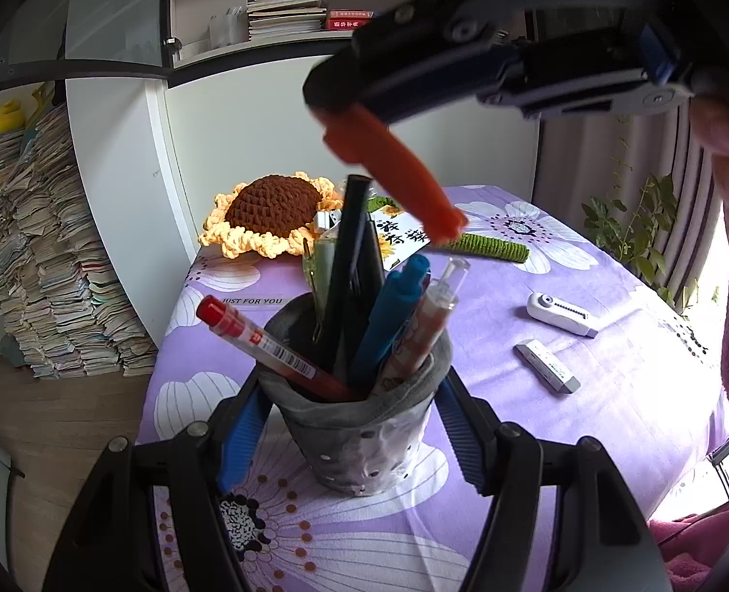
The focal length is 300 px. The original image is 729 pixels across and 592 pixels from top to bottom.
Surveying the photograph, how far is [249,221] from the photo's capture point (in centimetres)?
32.7

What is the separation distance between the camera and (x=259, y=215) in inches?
12.84

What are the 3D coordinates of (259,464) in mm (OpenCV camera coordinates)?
(-64, 104, 154)

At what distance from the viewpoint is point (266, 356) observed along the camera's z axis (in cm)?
8.3

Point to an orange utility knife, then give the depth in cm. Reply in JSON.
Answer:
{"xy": [395, 177], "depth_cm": 6.9}

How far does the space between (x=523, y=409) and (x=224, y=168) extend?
2.335ft

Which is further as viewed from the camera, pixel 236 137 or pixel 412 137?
pixel 412 137

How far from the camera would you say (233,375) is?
0.689 ft

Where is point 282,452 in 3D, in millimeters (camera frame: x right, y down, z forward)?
(-51, 97, 161)

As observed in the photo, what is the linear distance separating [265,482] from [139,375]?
1030mm

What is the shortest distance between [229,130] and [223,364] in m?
0.572

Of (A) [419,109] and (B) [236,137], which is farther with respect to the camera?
(B) [236,137]

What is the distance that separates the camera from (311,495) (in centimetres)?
13.9

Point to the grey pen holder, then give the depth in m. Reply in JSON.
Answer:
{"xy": [356, 414], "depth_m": 0.081}

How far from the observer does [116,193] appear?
47.0cm

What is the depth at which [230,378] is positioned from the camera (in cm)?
20.8

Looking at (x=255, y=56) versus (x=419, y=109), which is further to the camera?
(x=255, y=56)

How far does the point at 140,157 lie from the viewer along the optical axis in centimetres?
45.1
